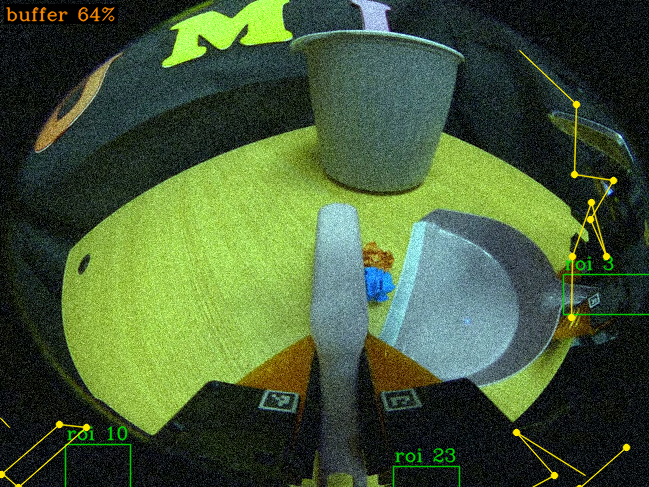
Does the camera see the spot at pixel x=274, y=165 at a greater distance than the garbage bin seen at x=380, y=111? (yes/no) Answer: Yes
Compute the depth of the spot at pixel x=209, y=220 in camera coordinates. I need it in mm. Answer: 251 mm
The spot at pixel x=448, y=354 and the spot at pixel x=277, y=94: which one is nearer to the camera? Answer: The spot at pixel x=448, y=354
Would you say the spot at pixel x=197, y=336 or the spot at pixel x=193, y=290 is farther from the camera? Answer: The spot at pixel x=193, y=290
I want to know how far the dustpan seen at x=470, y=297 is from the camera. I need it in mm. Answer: 165 mm
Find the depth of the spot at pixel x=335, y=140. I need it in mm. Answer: 220 mm
